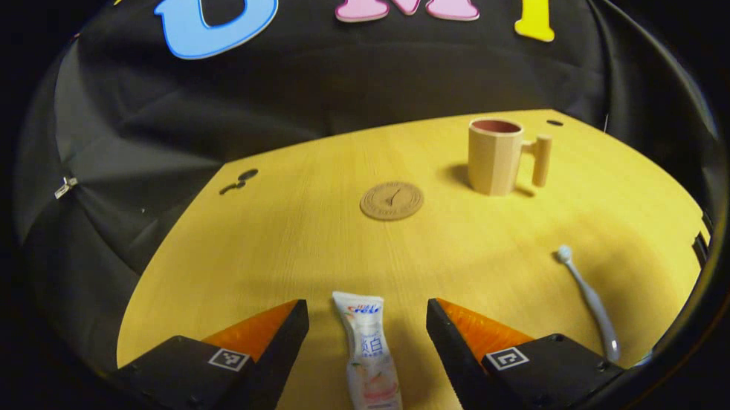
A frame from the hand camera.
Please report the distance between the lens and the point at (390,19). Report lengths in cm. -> 36.6
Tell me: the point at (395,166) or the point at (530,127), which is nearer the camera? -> point at (395,166)
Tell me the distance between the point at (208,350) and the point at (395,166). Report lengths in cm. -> 39.6
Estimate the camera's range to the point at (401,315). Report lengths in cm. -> 17.9
